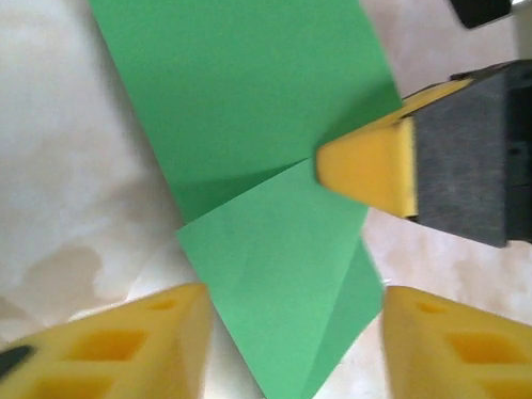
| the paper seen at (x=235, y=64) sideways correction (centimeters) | left 2.3 |
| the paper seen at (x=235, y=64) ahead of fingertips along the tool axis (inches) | 3.5 |
